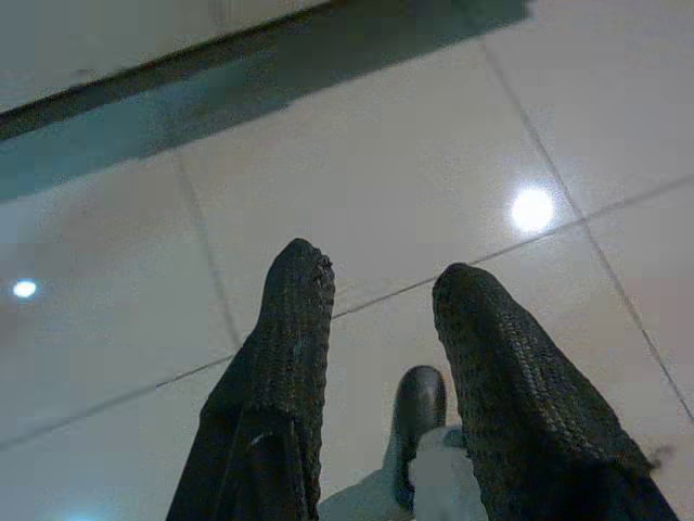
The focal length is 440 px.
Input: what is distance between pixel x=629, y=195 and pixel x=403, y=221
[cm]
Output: 36.0 cm
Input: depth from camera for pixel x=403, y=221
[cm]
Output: 68.2 cm
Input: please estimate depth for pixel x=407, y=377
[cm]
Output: 59.5 cm
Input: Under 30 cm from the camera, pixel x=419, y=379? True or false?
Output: False
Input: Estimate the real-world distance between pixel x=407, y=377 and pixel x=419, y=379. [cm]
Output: 1.9 cm
